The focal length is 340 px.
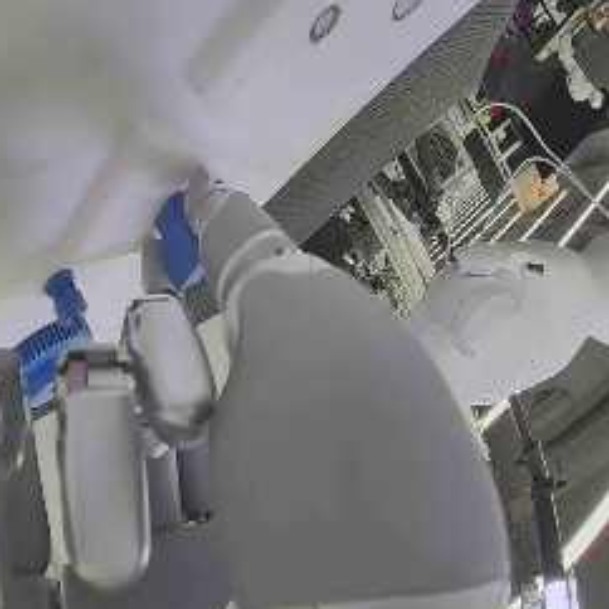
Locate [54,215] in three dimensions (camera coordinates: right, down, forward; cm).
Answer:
(-8.0, -2.4, 9.0)

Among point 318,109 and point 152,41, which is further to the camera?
point 318,109

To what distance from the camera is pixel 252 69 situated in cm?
10.6

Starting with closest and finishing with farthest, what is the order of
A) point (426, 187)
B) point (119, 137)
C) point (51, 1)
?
point (51, 1) < point (119, 137) < point (426, 187)

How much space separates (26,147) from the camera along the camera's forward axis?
2.44 inches

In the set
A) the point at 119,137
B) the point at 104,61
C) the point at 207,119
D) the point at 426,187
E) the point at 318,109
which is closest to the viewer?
the point at 104,61

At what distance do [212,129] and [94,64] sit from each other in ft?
0.203

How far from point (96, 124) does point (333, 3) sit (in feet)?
0.279

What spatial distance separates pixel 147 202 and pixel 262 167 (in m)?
0.078

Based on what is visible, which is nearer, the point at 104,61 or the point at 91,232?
the point at 104,61

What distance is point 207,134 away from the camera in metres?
0.121

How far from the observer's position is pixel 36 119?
0.059 m

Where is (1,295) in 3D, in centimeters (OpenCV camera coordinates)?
(-11.2, -0.4, 9.4)

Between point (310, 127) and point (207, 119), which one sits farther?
point (310, 127)

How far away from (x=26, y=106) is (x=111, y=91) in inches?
0.92

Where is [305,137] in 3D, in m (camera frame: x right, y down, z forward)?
(0.003, -0.081, 0.199)

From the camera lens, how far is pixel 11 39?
0.133 ft

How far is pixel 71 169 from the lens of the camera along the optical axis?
0.268ft

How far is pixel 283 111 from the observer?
0.488 ft

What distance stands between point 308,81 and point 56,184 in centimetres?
10.9

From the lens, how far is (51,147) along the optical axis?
2.72 inches

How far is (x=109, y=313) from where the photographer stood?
20.0 centimetres

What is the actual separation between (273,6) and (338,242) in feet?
6.013
